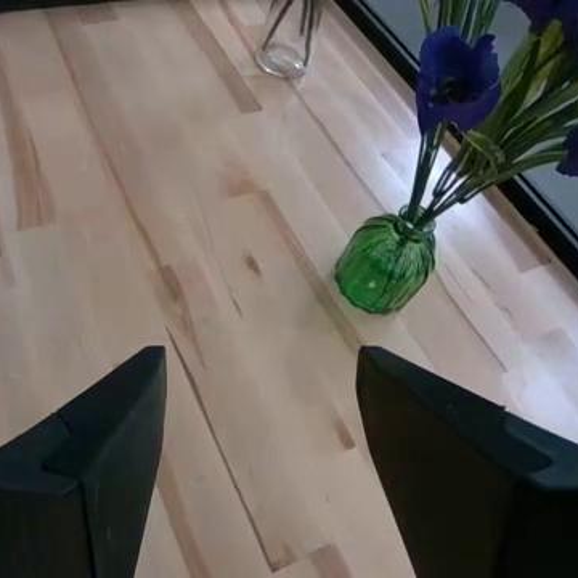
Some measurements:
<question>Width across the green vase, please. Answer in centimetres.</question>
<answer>~6.1 cm</answer>
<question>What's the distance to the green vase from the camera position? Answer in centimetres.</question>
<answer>~37.3 cm</answer>
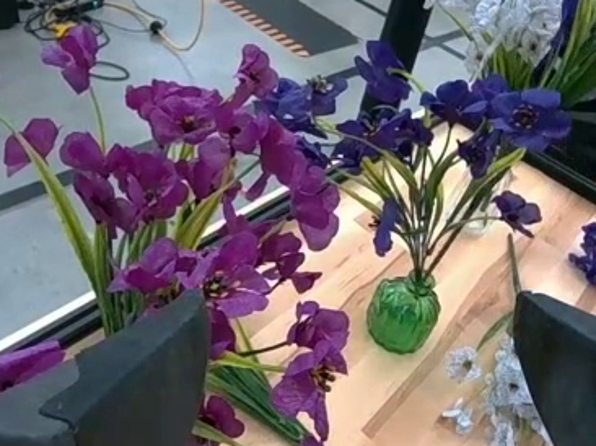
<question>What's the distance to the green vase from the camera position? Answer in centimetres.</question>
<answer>~50.3 cm</answer>
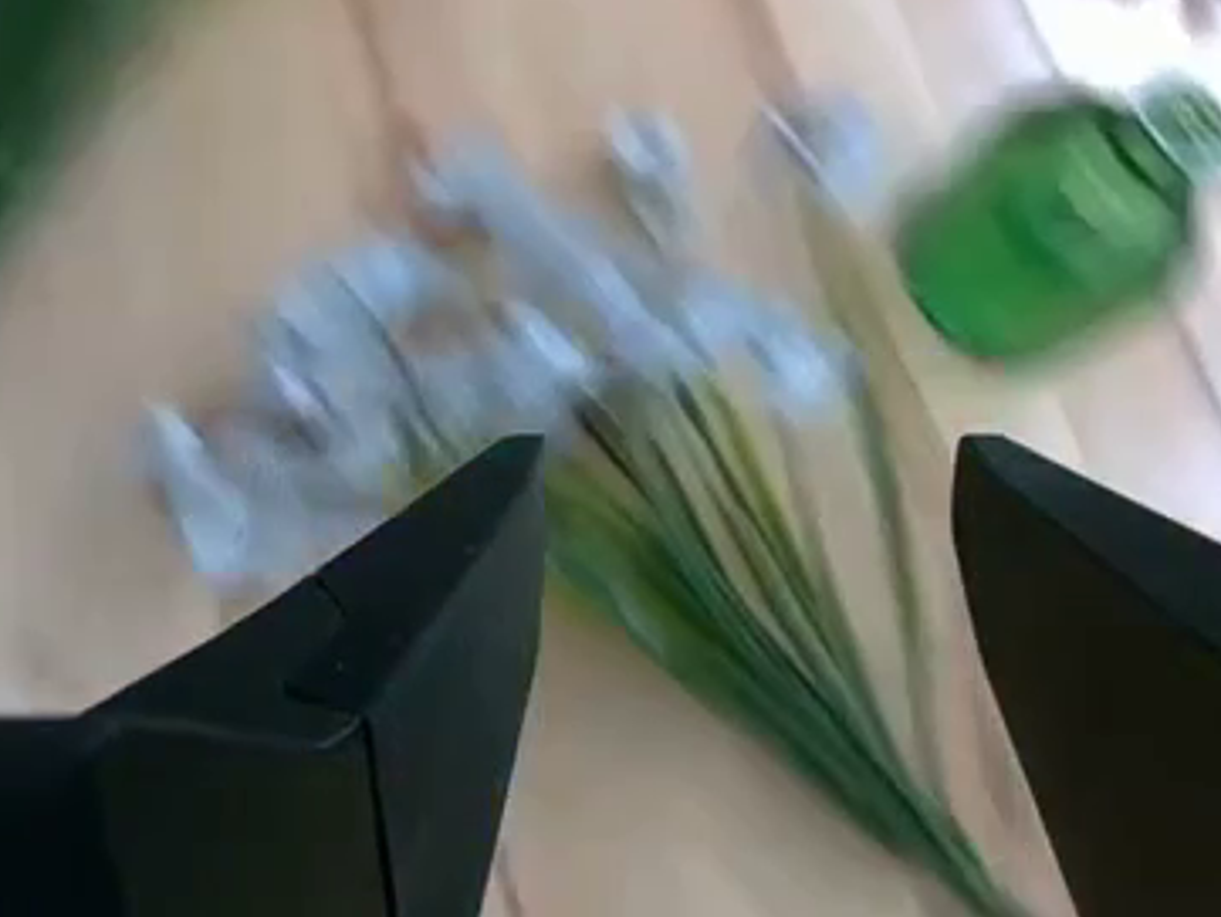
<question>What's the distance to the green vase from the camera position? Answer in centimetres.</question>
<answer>~26.9 cm</answer>
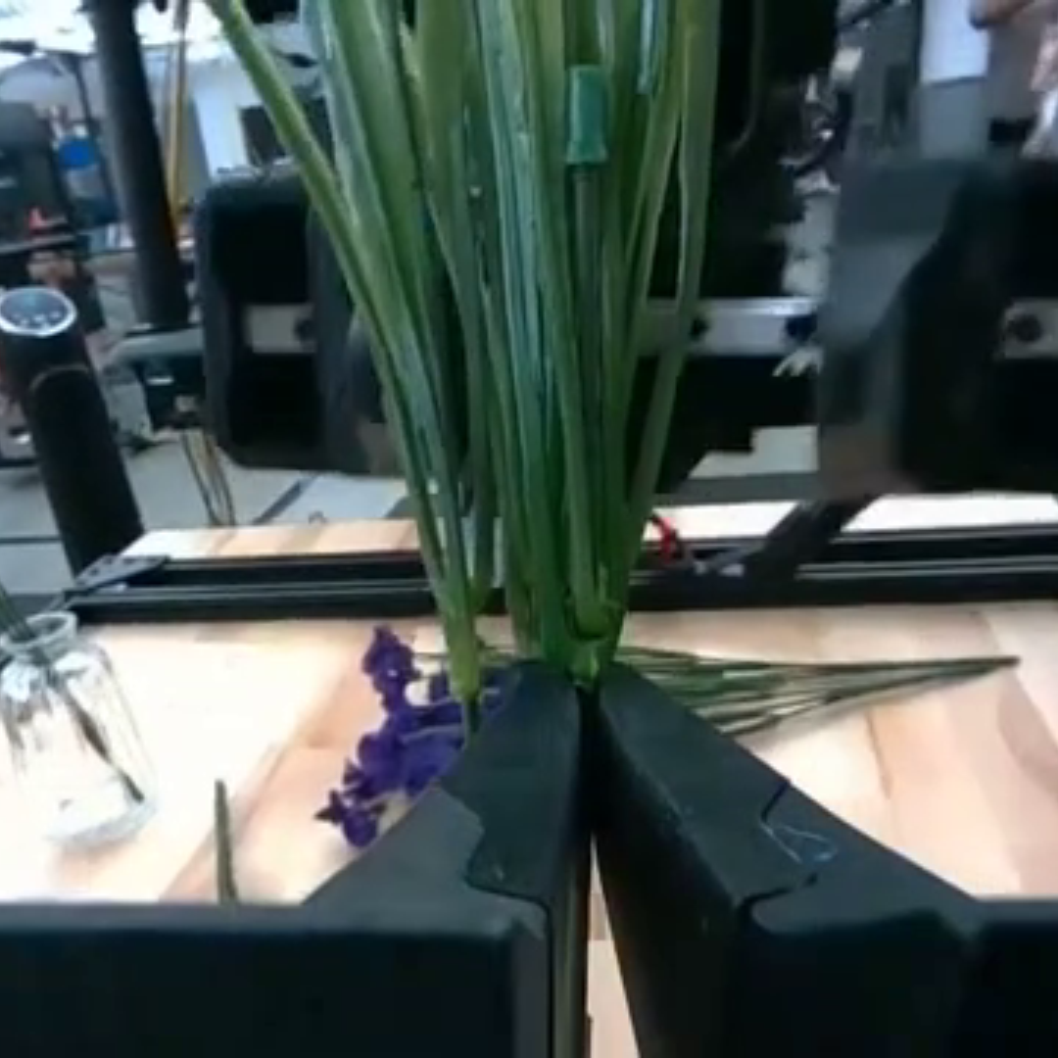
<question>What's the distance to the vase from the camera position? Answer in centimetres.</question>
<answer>~46.3 cm</answer>
